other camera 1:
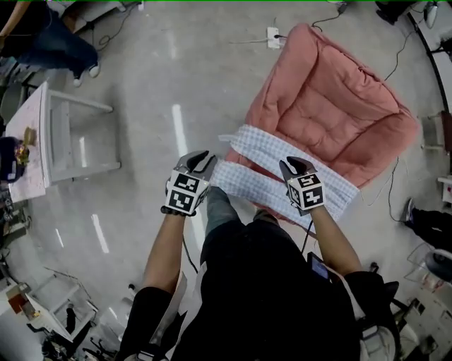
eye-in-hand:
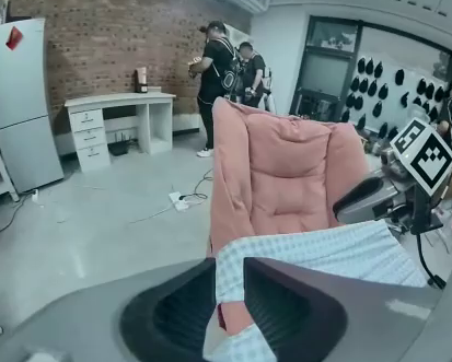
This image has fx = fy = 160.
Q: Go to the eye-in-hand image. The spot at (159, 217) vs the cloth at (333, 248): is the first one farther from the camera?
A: Yep.
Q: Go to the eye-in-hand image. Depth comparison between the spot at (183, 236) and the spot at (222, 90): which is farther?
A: The spot at (222, 90).
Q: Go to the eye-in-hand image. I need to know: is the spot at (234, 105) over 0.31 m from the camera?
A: Yep.
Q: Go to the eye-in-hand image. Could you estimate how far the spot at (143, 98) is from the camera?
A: 1.6 m.
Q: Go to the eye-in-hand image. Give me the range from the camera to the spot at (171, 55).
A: 2.0 m.
